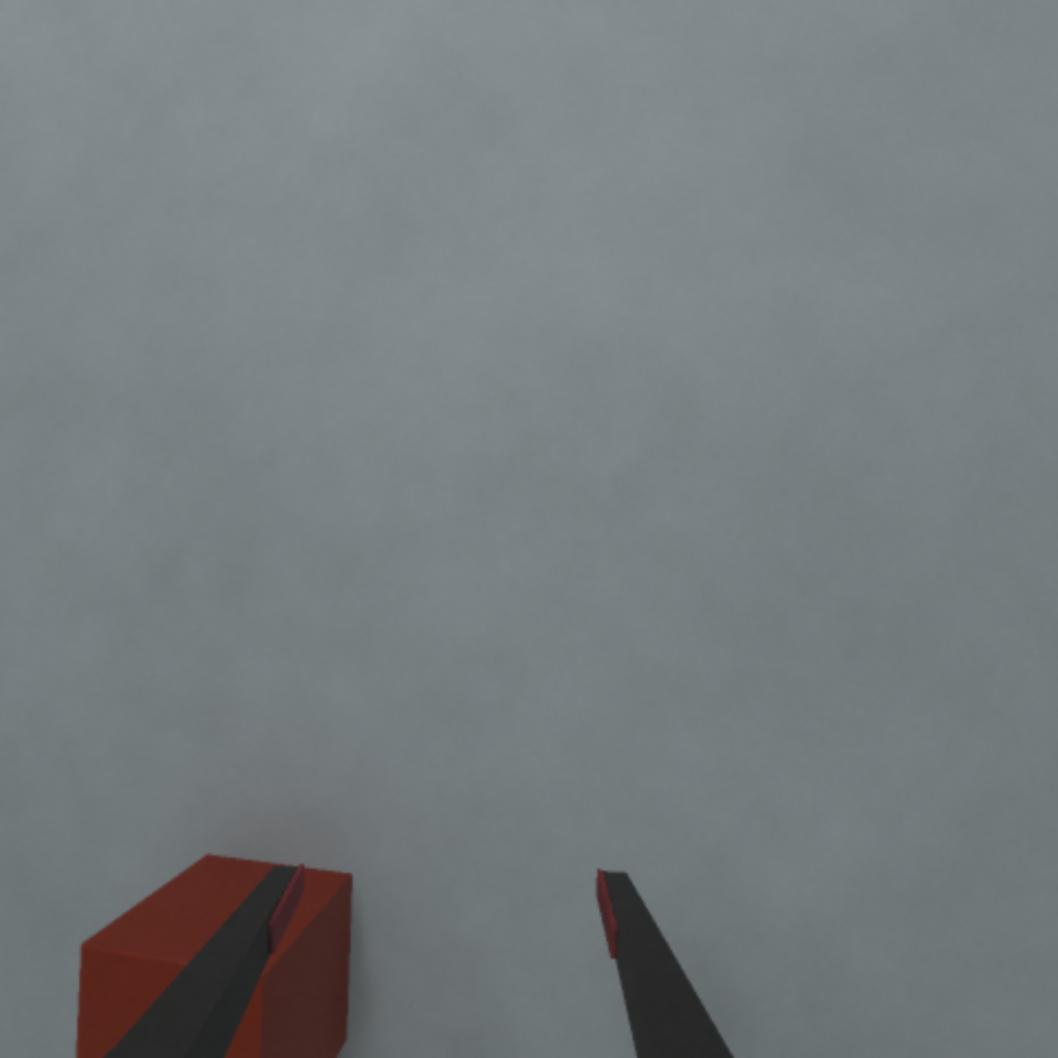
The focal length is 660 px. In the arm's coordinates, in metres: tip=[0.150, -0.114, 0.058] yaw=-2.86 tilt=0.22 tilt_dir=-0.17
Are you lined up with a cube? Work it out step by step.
Cube: pixel (184, 920)
Where the gripper would land: (513, 767)
Error right in the picture ≈ -0.091 m
Error up in the picture ≈ -0.040 m
Picture right, in the arm's axes = (cos(yaw), sin(yaw)) = (cos(-2.86), sin(-2.86)) = (-0.961, -0.278)
Picture up, in the arm's axes = (-sin(yaw), cos(yaw)) = (0.278, -0.961)
Move = error right × picture right + error up × picture up = -0.091 × (-0.961, -0.278) + (-0.040) × (0.278, -0.961) = (0.076, 0.064) m
Goal = tip + move = (0.150, -0.114) + (0.076, 0.064) = (0.226, -0.050) m
Distance to move = √(0.076² + 0.064²) = 0.099 m
Lined up (within 0.02 m)? 0.099 ≥ 0.02, so no
